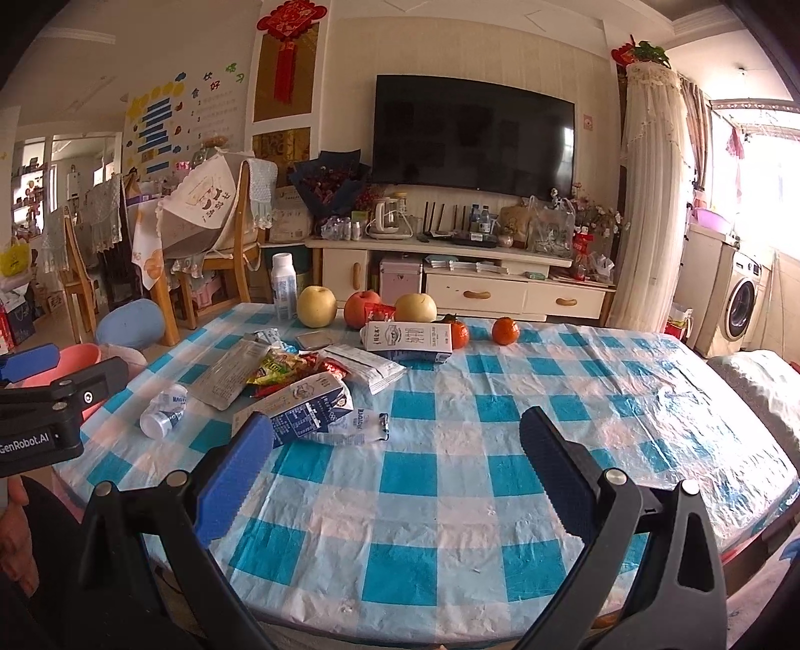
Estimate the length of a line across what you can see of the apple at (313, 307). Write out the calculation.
Physical span ≈ 7.8 cm
Opposite edges: (296, 307), (336, 307)
Apparent span = 336 − 296 = 40 px
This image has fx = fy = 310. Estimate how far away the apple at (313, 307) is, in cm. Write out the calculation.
Distance from the camera = focal length × physical span / apparent span = 310 × 7.8 / 40 = 60.5 cm
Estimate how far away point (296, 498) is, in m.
0.244
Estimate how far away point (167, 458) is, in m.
0.252
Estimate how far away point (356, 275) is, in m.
1.597
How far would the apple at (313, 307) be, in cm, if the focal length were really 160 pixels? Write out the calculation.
Distance from the camera = focal length × physical span / apparent span = 160 × 7.8 / 40 = 31.2 cm
